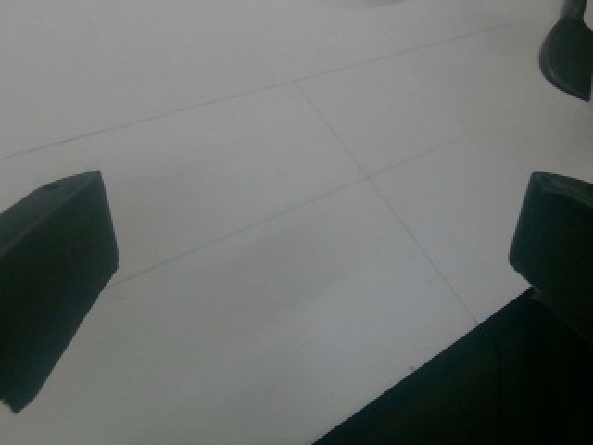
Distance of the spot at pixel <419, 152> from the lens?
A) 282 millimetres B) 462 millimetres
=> A) 282 millimetres
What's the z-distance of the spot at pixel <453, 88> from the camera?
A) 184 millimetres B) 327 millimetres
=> B) 327 millimetres
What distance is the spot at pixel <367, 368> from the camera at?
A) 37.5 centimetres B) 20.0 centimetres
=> B) 20.0 centimetres
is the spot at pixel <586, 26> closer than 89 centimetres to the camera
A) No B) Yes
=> B) Yes
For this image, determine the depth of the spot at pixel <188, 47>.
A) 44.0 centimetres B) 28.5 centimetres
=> B) 28.5 centimetres
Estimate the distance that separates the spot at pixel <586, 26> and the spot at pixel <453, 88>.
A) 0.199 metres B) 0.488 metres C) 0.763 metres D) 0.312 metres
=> A) 0.199 metres
